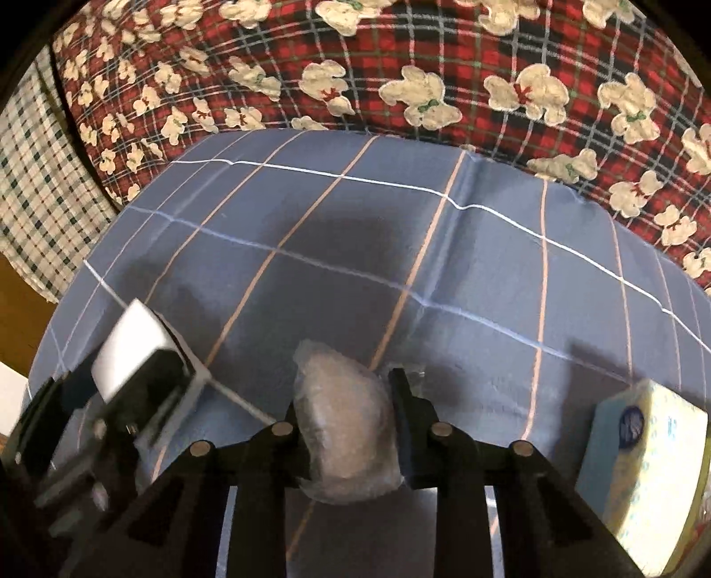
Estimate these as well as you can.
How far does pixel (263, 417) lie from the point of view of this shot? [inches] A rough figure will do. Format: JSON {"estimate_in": 5}
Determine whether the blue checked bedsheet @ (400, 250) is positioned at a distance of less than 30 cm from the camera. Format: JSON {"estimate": true}
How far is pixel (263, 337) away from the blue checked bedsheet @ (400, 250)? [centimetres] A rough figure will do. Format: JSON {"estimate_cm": 10}
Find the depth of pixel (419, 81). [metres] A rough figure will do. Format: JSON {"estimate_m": 0.17}
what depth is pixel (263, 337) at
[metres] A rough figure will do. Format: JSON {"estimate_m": 0.14}
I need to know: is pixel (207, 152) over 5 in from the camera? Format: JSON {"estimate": true}
